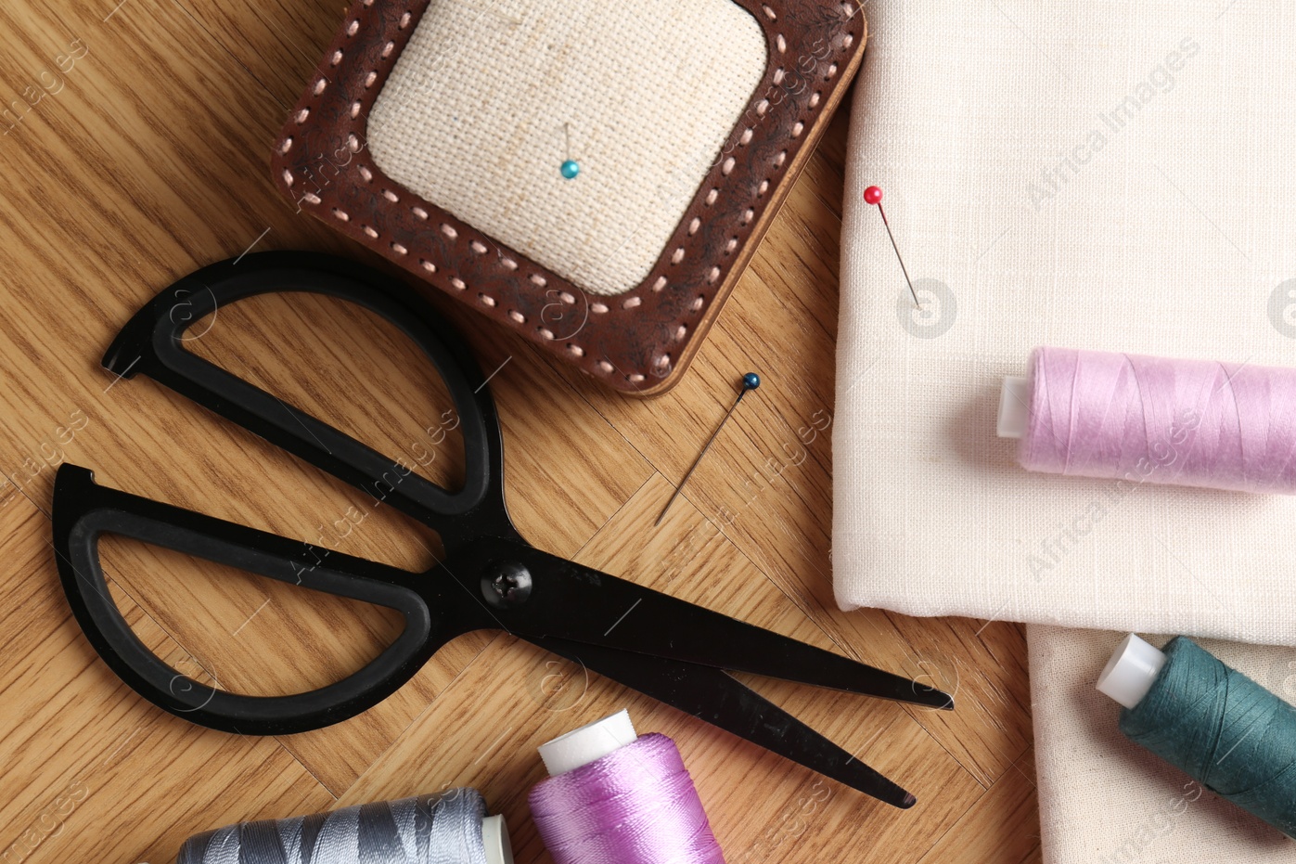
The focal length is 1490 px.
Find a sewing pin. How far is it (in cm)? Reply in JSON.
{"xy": [697, 463], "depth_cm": 27.7}
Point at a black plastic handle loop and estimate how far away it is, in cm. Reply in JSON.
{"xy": [304, 430], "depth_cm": 26.5}
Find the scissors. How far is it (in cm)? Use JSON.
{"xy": [438, 593], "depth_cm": 26.5}
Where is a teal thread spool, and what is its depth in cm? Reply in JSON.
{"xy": [1251, 747], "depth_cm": 26.0}
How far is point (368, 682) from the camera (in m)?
0.26
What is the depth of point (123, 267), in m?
0.27
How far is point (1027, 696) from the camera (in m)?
0.28
